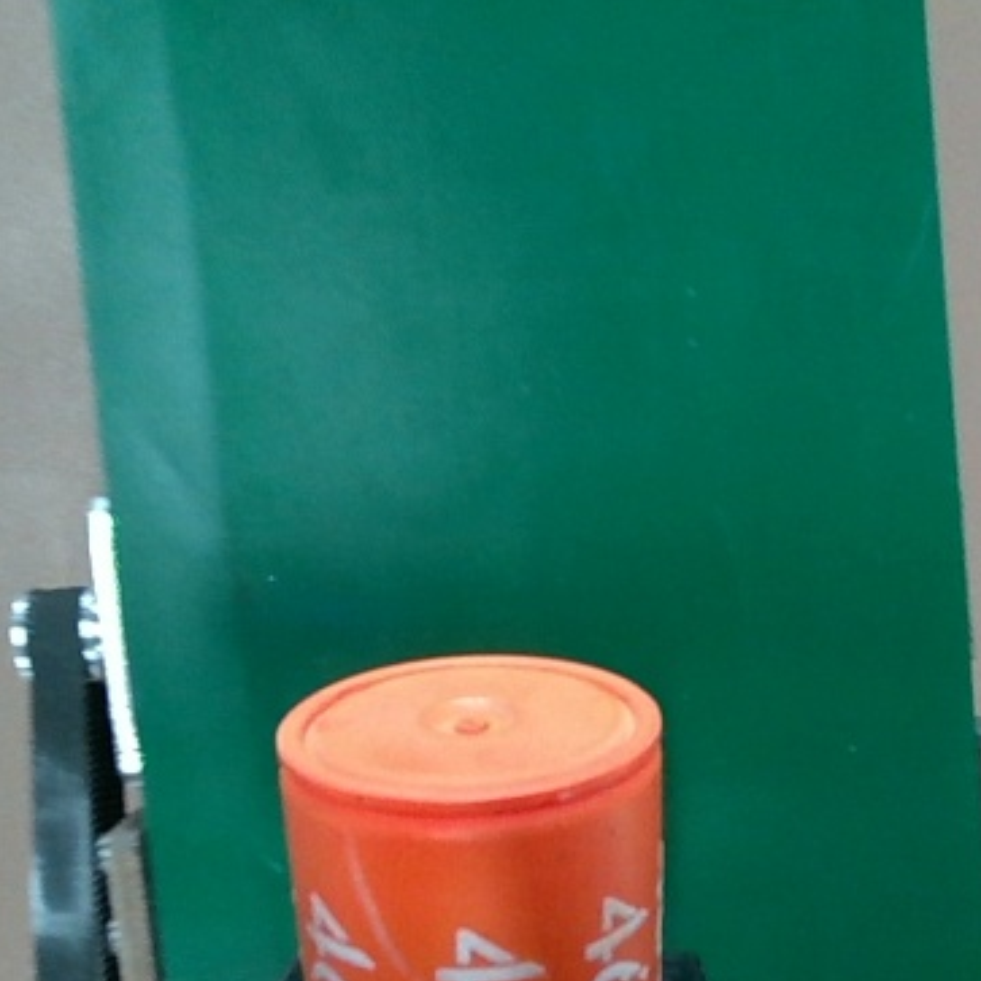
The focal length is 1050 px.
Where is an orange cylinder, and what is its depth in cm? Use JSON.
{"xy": [468, 968], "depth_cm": 11.1}
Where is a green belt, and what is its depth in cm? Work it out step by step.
Position in the image: (501, 360)
Endpoints: (120, 561), (960, 499)
Apparent span = √((960 − 120)² + (561 − 499)²) = 842 px
Real span ≈ 14.6 cm
Depth = focal length × real span / apparent span = 1050 × 14.6 / 842 = 18.2 cm
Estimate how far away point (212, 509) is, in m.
0.173
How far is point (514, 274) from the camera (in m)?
0.178
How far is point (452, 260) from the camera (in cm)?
17.7
